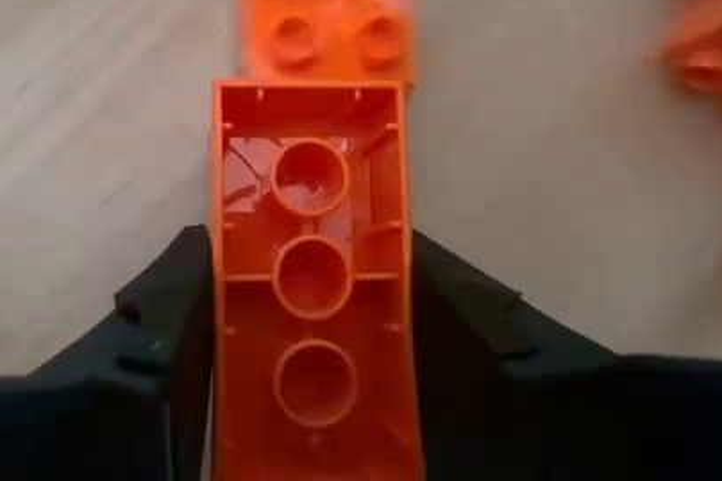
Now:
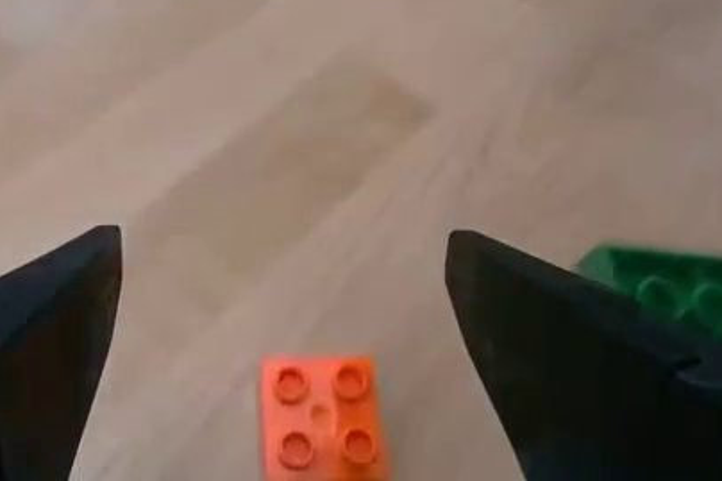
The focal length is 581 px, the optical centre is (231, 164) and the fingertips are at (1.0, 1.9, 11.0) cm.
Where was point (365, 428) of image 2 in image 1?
[391, 17]
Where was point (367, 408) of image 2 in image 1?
out of view
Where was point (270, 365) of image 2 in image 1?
out of view
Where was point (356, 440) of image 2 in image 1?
[377, 33]
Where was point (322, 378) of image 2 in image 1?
out of view
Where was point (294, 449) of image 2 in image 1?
[290, 40]
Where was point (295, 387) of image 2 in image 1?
out of view
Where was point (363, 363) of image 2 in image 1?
out of view
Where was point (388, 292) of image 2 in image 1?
out of view
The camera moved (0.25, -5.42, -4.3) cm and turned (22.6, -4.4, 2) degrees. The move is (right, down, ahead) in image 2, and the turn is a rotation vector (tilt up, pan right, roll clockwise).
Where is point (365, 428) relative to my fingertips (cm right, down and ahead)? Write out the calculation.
Match in image 1: (391, 17)
Lens distortion: small
Corrected for the turn = (391, 17) rotated by (-22.6, 4.4, -2) degrees = (435, 243)
Disparity in y = 243 - 428 = -185 px
Pixels from centre = 243 - 164 = 79 px
Depth = (focal length · move down - pixels from centre · move ahead) / disparity = (581 · (-5.42) - 79 · (-4.3)) / (-185) = (-3149.02 - (-339.7)) / (-185) = -2809.32 / (-185) = 15.2 cm
Right of the camera = (x - centre x) · depth / focal length = (365 - 231) · 15.2 / 581 = 3.5 cm
Down from the camera = (y - centre y) · depth / focal length = (428 - 164) · 15.2 / 581 = 6.9 cm
Offset = (right, down, depth) - fingertips = (3.5, 6.9, 15.2) - (1.0, 1.9, 11.0) = (2.5, 5.0, 4.2) cm
If I closed now, would that point be between the fingertips? no
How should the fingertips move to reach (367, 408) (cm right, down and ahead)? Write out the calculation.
Match in image 1: out of view, so can't triangulate
Estimated depth ≈ 15.4 cm
Right of the camera = (x - centre x) · depth / focal length = (367 - 231) · 15.4 / 581 = 3.6 cm
Down from the camera = (y - centre y) · depth / focal length = (408 - 164) · 15.4 / 581 = 6.5 cm
Offset = (right, down, depth) - fingertips = (3.6, 6.5, 15.4) - (1.0, 1.9, 11.0) = (2.6, 4.6, 4.4) cm
If I closed now, would that point be between the fingertips? no
